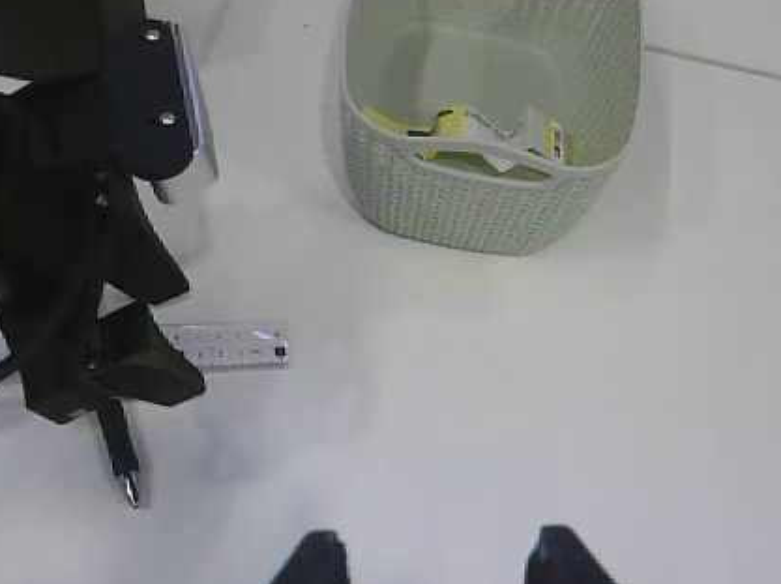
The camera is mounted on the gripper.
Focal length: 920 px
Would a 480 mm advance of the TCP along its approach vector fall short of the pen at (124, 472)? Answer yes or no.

no

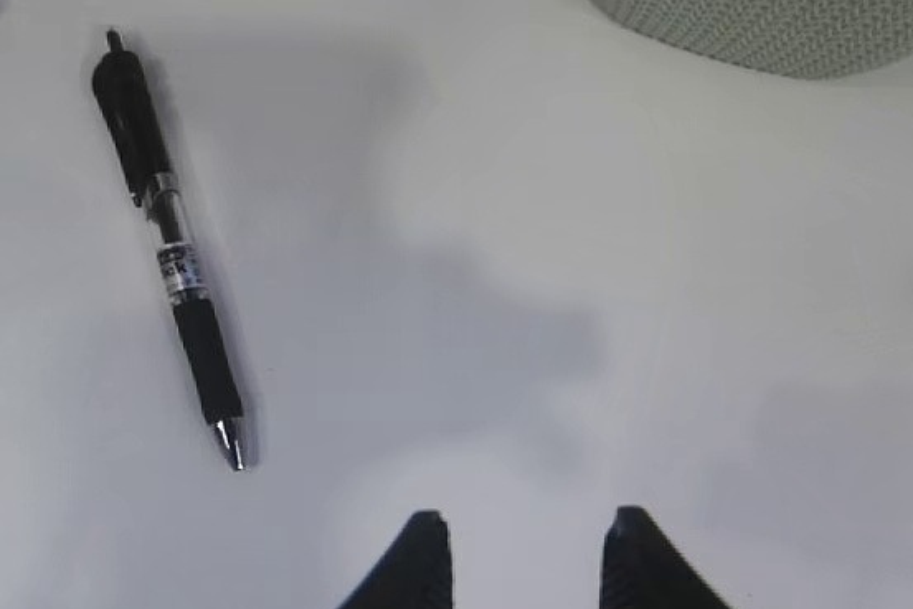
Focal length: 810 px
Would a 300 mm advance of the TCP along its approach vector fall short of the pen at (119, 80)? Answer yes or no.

no

